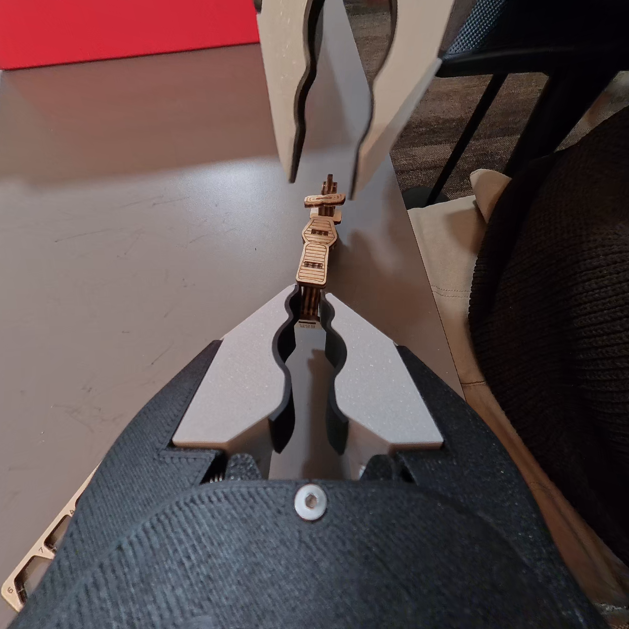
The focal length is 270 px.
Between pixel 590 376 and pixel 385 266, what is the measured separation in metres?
0.134

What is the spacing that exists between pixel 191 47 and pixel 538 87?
1733mm

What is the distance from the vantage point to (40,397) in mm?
161

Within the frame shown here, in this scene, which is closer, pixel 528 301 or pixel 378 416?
pixel 378 416

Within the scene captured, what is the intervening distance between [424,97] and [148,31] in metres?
1.421

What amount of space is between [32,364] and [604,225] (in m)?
0.357

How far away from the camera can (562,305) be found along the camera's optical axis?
16.8cm

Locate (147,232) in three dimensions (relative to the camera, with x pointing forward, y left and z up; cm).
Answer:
(19.6, 12.0, 5.8)

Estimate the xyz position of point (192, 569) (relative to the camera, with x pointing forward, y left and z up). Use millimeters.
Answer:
(42, 19, -40)

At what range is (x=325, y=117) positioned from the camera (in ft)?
0.753

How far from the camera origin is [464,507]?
0.049m

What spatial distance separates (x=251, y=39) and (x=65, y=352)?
30.5cm

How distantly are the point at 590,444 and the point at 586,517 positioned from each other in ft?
0.173

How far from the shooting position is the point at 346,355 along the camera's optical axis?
9.1 cm

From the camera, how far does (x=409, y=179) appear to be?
3.640ft

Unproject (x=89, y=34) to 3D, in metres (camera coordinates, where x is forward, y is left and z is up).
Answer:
(0.232, 0.189, 0.235)

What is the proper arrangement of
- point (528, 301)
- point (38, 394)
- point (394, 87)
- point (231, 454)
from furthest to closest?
1. point (528, 301)
2. point (38, 394)
3. point (394, 87)
4. point (231, 454)

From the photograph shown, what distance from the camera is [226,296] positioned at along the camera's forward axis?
18.0 centimetres

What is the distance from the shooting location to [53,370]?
0.543ft

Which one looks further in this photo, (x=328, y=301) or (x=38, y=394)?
(x=38, y=394)

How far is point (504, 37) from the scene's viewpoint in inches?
8.41

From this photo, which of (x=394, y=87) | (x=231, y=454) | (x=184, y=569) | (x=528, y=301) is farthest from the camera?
(x=528, y=301)

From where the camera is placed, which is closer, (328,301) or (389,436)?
(389,436)
